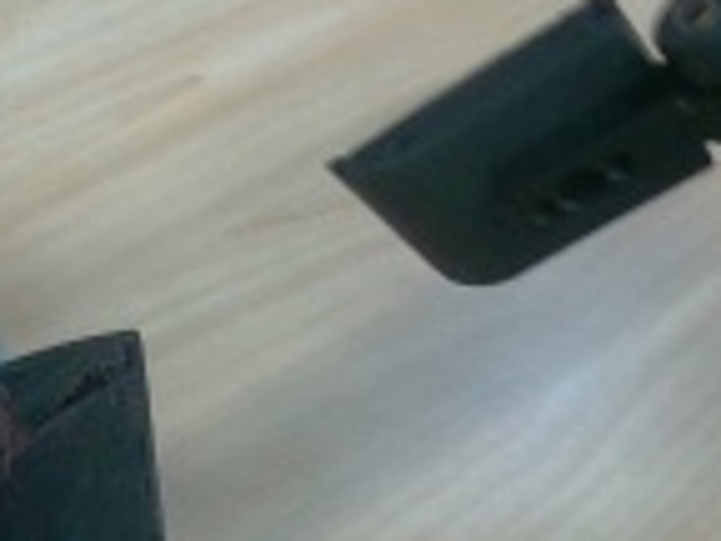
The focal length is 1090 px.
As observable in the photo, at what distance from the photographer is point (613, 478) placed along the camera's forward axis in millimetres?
272

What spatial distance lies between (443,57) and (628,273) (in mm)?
101

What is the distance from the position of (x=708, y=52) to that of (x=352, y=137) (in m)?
0.238

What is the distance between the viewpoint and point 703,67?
11.0cm

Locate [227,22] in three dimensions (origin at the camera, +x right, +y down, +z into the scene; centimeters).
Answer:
(-4.0, -8.0, 37.4)

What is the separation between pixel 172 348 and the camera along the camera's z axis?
11.81 inches

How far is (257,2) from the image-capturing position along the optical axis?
0.380 m

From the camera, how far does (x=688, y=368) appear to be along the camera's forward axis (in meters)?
0.291

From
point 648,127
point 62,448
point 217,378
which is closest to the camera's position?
point 62,448

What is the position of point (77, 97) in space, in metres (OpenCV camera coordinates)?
(-0.082, -0.051, 0.354)

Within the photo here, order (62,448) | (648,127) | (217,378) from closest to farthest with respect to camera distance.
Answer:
(62,448)
(648,127)
(217,378)

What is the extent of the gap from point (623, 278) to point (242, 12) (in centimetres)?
15.7

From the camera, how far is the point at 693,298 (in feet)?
0.998

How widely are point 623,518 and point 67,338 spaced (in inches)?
5.99

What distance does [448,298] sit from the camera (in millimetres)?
307

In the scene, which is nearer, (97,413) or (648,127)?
(97,413)

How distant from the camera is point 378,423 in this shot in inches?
11.19

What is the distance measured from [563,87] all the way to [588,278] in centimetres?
19.7

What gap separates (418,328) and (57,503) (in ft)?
0.740

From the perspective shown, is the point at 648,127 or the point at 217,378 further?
the point at 217,378

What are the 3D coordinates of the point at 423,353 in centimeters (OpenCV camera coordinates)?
(1.8, 2.3, 29.7)

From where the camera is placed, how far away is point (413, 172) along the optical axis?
0.415 ft

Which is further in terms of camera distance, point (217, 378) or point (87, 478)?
point (217, 378)
